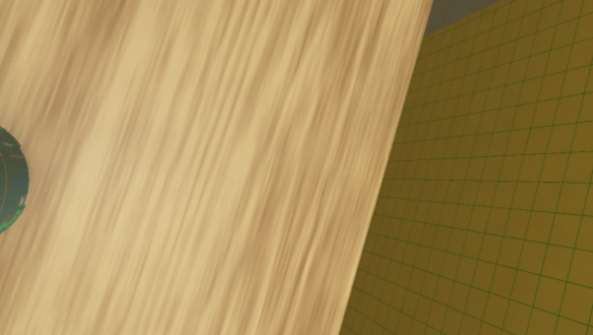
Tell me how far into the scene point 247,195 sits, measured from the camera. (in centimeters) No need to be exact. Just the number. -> 30
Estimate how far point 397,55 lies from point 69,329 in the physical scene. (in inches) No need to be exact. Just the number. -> 10
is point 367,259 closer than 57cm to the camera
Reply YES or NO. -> NO
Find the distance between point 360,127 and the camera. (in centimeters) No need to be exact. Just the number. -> 32
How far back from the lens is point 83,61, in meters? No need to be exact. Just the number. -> 0.27
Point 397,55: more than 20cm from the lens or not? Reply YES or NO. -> YES
